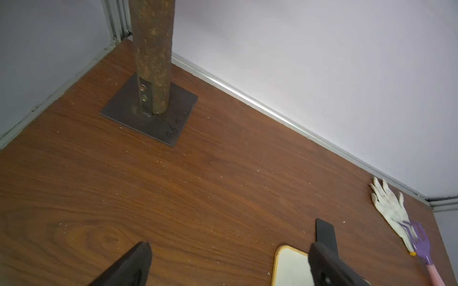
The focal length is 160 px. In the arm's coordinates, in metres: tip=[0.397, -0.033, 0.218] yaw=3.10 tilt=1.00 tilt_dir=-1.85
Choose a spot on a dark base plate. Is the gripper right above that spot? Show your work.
Dark base plate: pixel (163, 126)
Spot straight below the gripper: (186, 244)
Gap right in the picture ~ -0.072 m
Gap up in the picture ~ 0.200 m
Picture right, in the arm's axes = (cos(yaw), sin(yaw)) = (cos(3.10), sin(3.10)) = (-0.999, 0.042)
Picture up, in the arm's axes = (-sin(yaw), cos(yaw)) = (-0.042, -0.999)
Move = gap right * picture right + gap up * picture up = -0.072 * (-0.999, 0.042) + 0.200 * (-0.042, -0.999) = (0.064, -0.203) m
Target = tip + move = (0.397, -0.033) + (0.064, -0.203) = (0.461, -0.236) m
Length of the move = sqrt(0.064**2 + (-0.203)**2) = 0.213 m
Lined up (within 0.02 m)? 0.213 >= 0.02, so no
